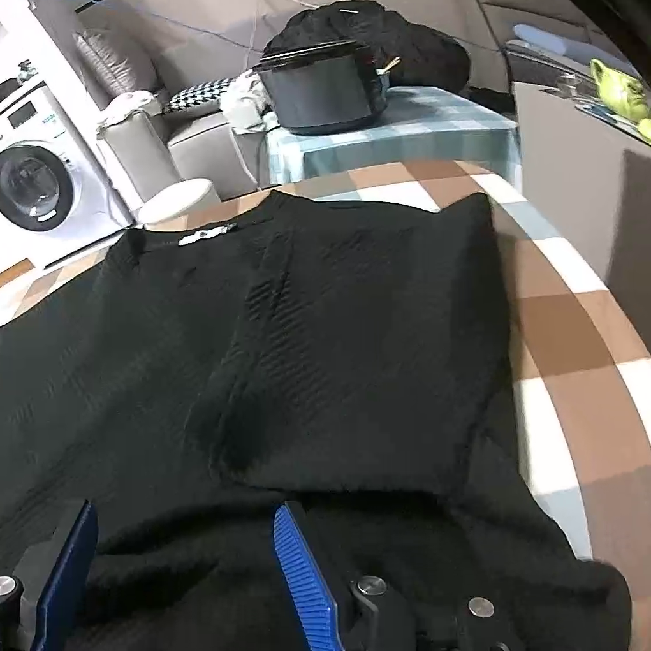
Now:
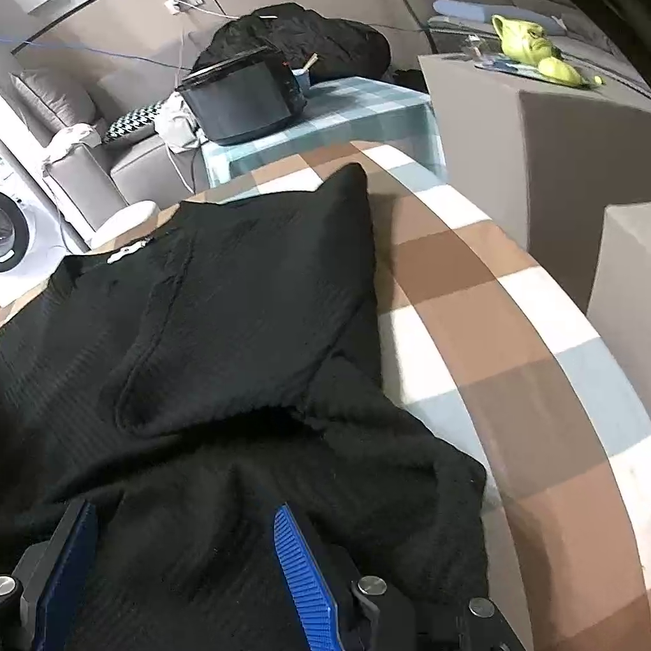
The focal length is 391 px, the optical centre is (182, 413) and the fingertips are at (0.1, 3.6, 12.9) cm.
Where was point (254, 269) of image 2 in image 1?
[371, 293]
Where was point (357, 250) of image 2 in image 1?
[493, 301]
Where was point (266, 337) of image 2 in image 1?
[396, 388]
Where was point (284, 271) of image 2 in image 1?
[406, 305]
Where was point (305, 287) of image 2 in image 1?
[441, 335]
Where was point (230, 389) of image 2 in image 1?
[354, 448]
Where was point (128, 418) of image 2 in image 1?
[226, 459]
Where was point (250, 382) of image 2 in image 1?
[382, 446]
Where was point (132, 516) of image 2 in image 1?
[226, 588]
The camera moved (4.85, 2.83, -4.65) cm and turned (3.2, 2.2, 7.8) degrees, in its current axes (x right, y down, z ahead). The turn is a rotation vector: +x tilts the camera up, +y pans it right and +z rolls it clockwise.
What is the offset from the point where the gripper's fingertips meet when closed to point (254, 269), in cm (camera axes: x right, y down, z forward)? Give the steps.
In image 1: (371, 293)
Lens distortion: too large to triangulate
Estimated depth ≈ 27.5 cm
Right of the camera ≈ 5.4 cm
Down from the camera ≈ -10.8 cm
Offset = (right, down, depth) - fingertips = (5.4, -10.8, 27.5) - (0.1, 3.6, 12.9) = (5.3, -14.4, 14.6) cm
Is that point where the fingertips would close? no
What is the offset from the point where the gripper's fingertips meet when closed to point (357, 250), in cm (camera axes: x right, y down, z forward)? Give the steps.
In image 1: (493, 301)
Lens distortion: too large to triangulate
Estimated depth ≈ 22.2 cm
Right of the camera ≈ 11.5 cm
Down from the camera ≈ -10.7 cm
Offset = (right, down, depth) - fingertips = (11.5, -10.7, 22.2) - (0.1, 3.6, 12.9) = (11.4, -14.3, 9.3) cm
Is that point where the fingertips would close? no
